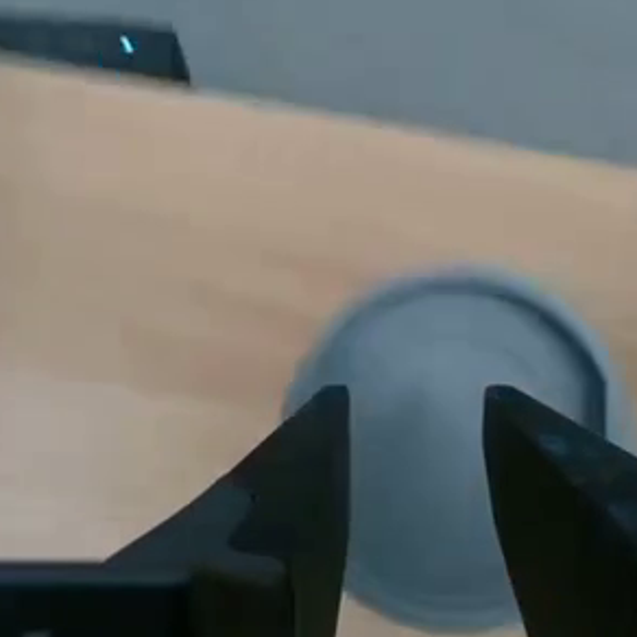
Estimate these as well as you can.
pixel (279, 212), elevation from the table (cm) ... 0.0
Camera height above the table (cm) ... 18.7
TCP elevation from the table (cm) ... 7.8
